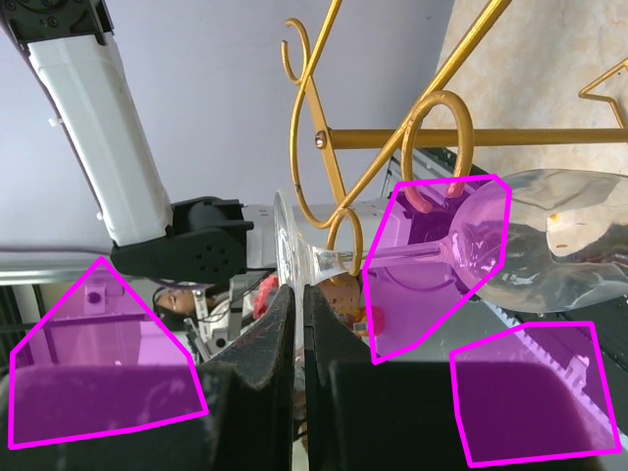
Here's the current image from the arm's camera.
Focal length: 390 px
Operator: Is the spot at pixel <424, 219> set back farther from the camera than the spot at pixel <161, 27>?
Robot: no
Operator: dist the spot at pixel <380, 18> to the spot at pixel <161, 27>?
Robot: It comes to 13.5 inches.
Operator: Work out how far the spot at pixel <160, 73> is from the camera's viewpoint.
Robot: Somewhere near 23.4 inches.
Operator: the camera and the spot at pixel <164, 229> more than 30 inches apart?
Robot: no
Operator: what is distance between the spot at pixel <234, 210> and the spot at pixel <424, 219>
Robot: It's about 8.9 inches.
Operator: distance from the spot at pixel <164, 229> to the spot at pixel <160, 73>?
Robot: They're about 13.4 inches apart.
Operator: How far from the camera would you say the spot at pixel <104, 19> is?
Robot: Approximately 12.3 inches.
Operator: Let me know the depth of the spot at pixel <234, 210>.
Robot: It's about 16.8 inches away.
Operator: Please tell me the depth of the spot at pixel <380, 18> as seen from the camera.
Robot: Approximately 24.5 inches.
